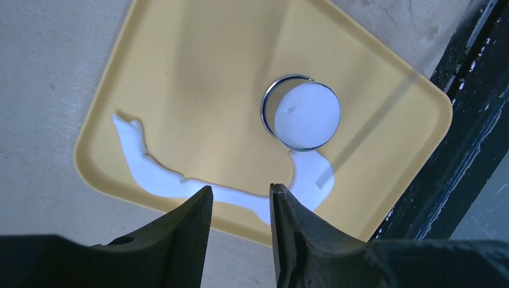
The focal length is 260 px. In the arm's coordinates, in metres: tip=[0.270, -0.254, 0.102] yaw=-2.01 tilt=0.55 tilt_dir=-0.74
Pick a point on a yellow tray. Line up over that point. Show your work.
Yellow tray: pixel (204, 51)
Spot straight below the gripper: (231, 142)
Gap right in the picture ≈ -0.020 m
Gap up in the picture ≈ 0.076 m
Picture right, in the arm's axes = (cos(yaw), sin(yaw)) = (cos(-2.01), sin(-2.01)) = (-0.425, -0.905)
Picture up, in the arm's axes = (-sin(yaw), cos(yaw)) = (0.905, -0.425)
Move = gap right * picture right + gap up * picture up = -0.020 * (-0.425, -0.905) + 0.076 * (0.905, -0.425) = (0.077, -0.014) m
Target = tip + move = (0.270, -0.254) + (0.077, -0.014) = (0.347, -0.268) m
Length of the move = sqrt(0.077^2 + (-0.014)^2) = 0.078 m
Lined up before the move (within 0.02 m)? 0.078 >= 0.02, so no
